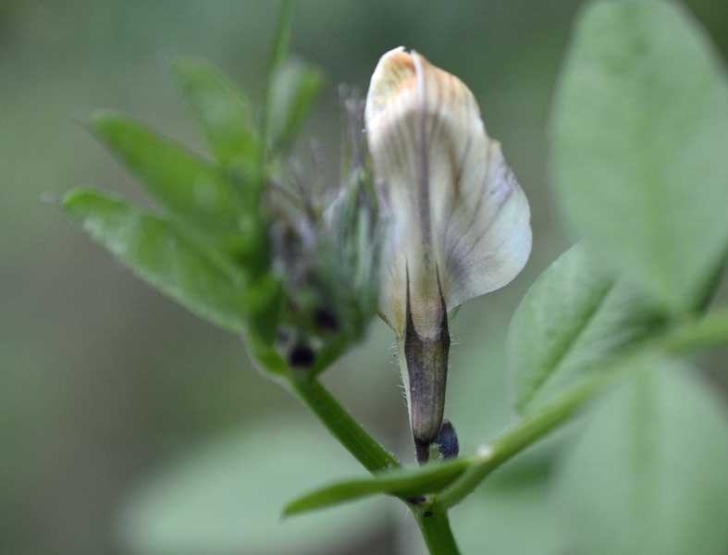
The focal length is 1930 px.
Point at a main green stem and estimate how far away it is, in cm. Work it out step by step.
Location: (371, 457)
Endpoints: (301, 379), (458, 553)
Size in pixels = √((458 - 301)² + (553 - 379)²) = 234 px
Actual size ≈ 1.2 cm
Distance from the camera = focal length × actual size / size in pixels = 1930 × 1.2 / 234 = 9.9 cm
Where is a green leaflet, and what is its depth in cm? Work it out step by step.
Location: (163, 256)
Endpoints: (68, 193), (244, 312)
Size in pixels = √((244 - 68)² + (312 - 193)²) = 212 px
Actual size ≈ 1.1 cm
Distance from the camera = focal length × actual size / size in pixels = 1930 × 1.1 / 212 = 10.0 cm
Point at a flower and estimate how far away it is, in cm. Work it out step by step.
Location: (437, 219)
Endpoints: (420, 55), (425, 458)
Size in pixels = √((425 - 420)² + (458 - 55)²) = 403 px
Actual size ≈ 2.2 cm
Distance from the camera = focal length × actual size / size in pixels = 1930 × 2.2 / 403 = 10.5 cm
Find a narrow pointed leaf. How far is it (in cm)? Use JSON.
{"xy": [381, 485], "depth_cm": 9.5}
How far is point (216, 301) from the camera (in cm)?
9.7
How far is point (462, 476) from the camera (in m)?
0.101
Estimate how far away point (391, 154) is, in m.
0.105
